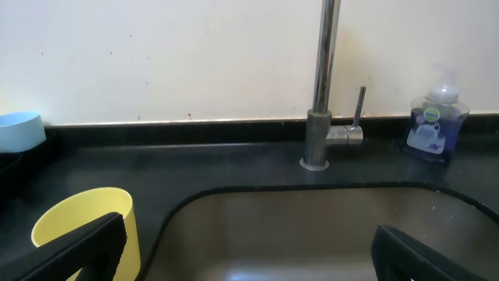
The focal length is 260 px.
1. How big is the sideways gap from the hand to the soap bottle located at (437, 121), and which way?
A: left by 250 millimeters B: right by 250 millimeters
B
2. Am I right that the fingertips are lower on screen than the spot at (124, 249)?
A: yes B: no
B
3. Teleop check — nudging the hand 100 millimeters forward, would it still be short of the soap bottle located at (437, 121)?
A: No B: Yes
B
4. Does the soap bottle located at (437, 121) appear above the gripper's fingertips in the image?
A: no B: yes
B
